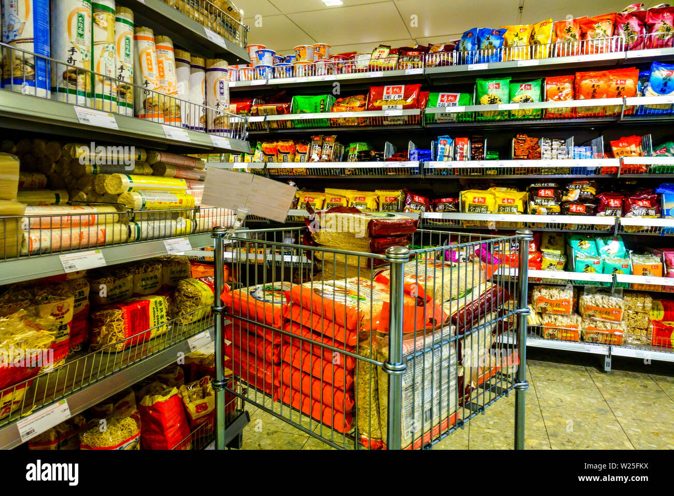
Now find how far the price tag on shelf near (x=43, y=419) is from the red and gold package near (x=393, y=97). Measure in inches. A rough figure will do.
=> Straight line: 74 inches.
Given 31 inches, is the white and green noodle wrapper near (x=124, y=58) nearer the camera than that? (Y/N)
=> N
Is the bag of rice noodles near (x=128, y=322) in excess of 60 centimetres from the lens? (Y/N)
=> Y
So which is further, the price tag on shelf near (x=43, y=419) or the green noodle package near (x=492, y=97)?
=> It would be the green noodle package.
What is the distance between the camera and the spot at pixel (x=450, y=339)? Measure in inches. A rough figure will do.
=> 36 inches, roughly.
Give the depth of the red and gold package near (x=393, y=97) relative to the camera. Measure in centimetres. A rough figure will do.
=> It's 228 centimetres away.
